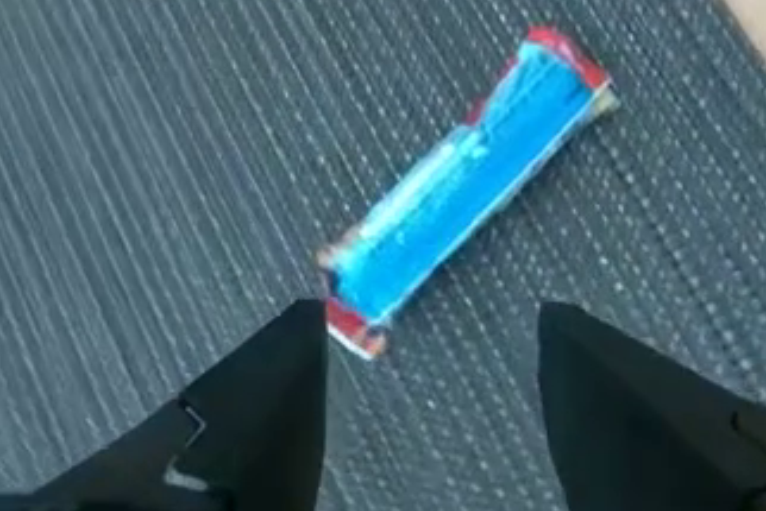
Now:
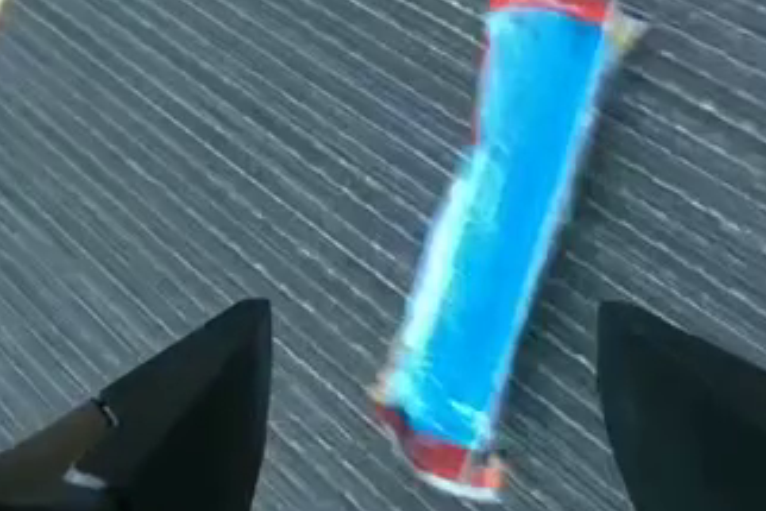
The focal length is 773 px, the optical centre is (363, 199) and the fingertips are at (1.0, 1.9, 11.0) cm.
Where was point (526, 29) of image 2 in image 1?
[544, 69]
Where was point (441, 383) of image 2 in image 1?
[373, 273]
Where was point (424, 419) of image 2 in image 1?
[349, 291]
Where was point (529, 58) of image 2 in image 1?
[536, 89]
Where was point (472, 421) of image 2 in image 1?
[380, 307]
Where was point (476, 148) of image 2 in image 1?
[469, 131]
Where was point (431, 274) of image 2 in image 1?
[398, 199]
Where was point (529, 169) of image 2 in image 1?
[499, 163]
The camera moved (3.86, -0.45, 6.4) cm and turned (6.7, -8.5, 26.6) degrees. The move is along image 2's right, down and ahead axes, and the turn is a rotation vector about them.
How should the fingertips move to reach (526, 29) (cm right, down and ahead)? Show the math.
Match in image 1: (544, 69)
Lens distortion: small
Without the rotation = (544, 69) rotated by (-6.7, 8.5, -26.6) degrees = (601, 59)
Parallax in x = 601 - 526 = 75 px
Pixels from centre = 601 - 363 = 238 px
Depth = (focal length * move right - pixels from centre * move ahead) / parallax = (773 * 3.86 - 238 * 6.4) / 75 = (2983.78 - 1523.2) / 75 = 1460.58 / 75 = 19.5 cm
Right of the camera = (x - centre x) * depth / focal length = (526 - 363) * 19.5 / 773 = 4.1 cm
Down from the camera = (y - centre y) * depth / focal length = (29 - 199) * 19.5 / 773 = -4.3 cm
Offset = (right, down, depth) - fingertips = (4.1, -4.3, 19.5) - (1.0, 1.9, 11.0) = (3.1, -6.2, 8.5) cm
Is that point where the fingertips would close? no
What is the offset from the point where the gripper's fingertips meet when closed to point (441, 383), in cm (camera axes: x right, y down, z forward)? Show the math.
Match in image 1: (373, 273)
Lens distortion: small
Without the rotation = (373, 273) rotated by (-6.7, 8.5, -26.6) degrees = (540, 325)
Parallax in x = 540 - 441 = 99 px
Pixels from centre = 540 - 363 = 177 px
Depth = (focal length * move right - pixels from centre * move ahead) / parallax = (773 * 3.86 - 177 * 6.4) / 99 = (2983.78 - 1132.8) / 99 = 1850.98 / 99 = 18.7 cm
Right of the camera = (x - centre x) * depth / focal length = (441 - 363) * 18.7 / 773 = 1.9 cm
Down from the camera = (y - centre y) * depth / focal length = (383 - 199) * 18.7 / 773 = 4.5 cm
Offset = (right, down, depth) - fingertips = (1.9, 4.5, 18.7) - (1.0, 1.9, 11.0) = (0.9, 2.6, 7.7) cm
Is that point where the fingertips would close? no
